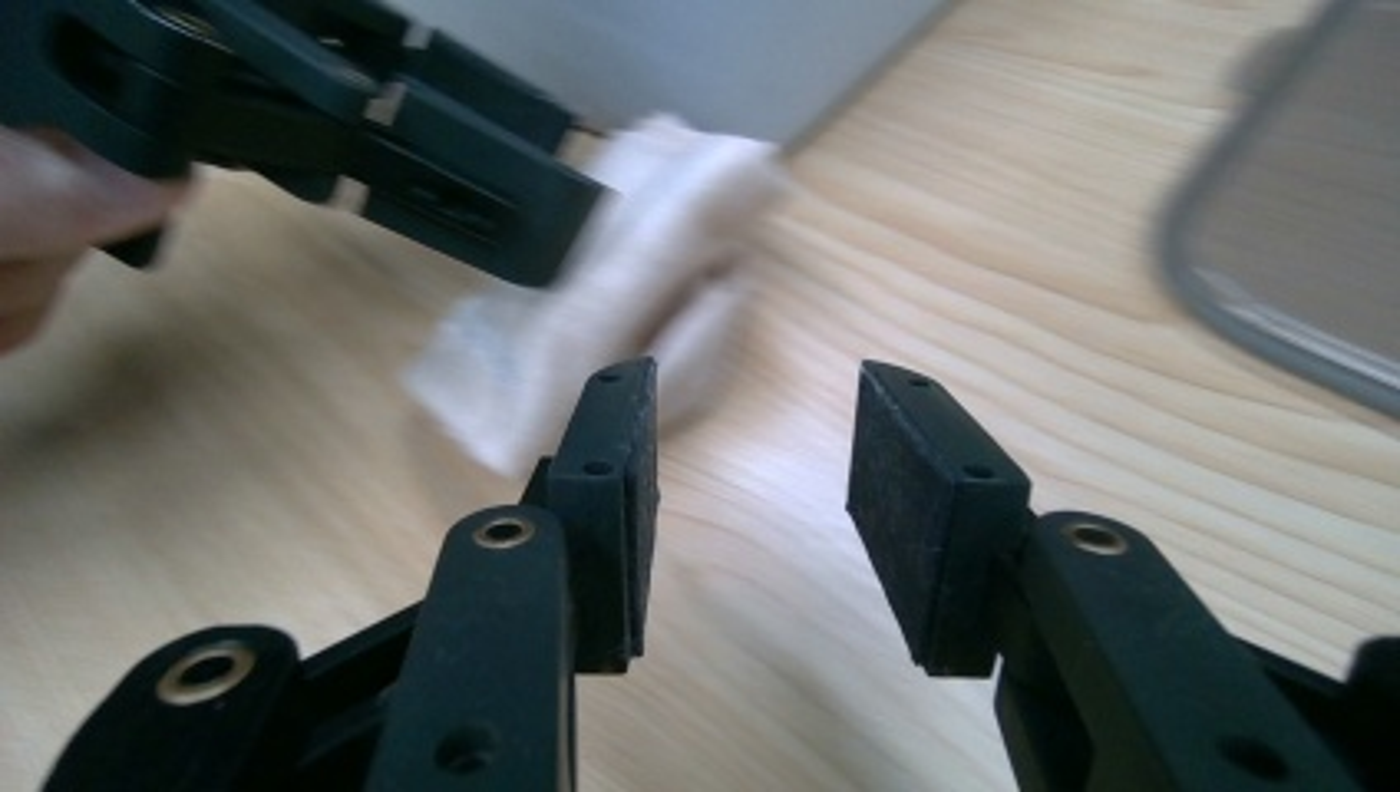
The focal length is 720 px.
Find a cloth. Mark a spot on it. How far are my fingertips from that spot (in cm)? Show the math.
Where the fingertips would meet: at (755, 437), depth ≈ 11.2 cm
Cloth: at (648, 295), depth ≈ 14.7 cm
Ahead = object depth - fingertip depth = 14.7 - 11.2 = 3.5 cm
Right of the fingertips ≈ -1.9 cm
Down from the fingertips ≈ -2.7 cm
Straight-line distance = √(ahead² + right² + down²) = √(3.5² + (-1.9)² + (-2.7)²) = 4.8 cm
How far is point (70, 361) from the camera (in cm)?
19.4
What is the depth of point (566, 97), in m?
0.23
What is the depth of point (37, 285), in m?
0.15
